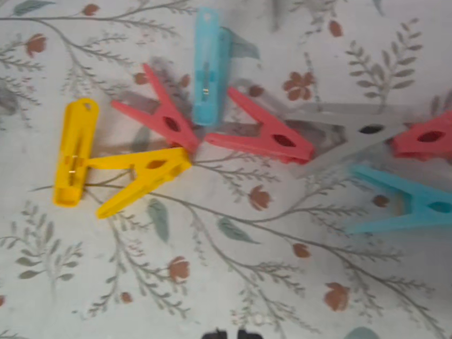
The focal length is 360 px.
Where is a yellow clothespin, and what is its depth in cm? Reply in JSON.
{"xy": [83, 110], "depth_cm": 19.0}
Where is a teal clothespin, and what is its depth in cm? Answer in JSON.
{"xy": [434, 206], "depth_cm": 16.2}
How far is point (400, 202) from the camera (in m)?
0.17
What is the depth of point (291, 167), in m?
0.19
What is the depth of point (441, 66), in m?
0.18
